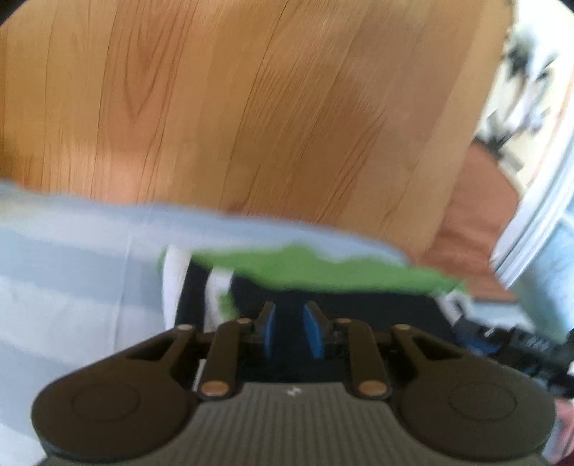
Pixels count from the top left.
[request] Between the spot at pixel <238, 450> and the spot at pixel <244, 70>, what's closest to the camera? Reply in plain English.
[reply] That's the spot at pixel <238, 450>.
[request] What distance is the spot at pixel <290, 84> from the camera at? Reply in plain English.
[reply] I'd say 24.8 centimeters.
[request] From where the camera stands, is the spot at pixel <300, 426> or the spot at pixel <321, 172> closer? Reply in plain English.
[reply] That would be the spot at pixel <300, 426>.
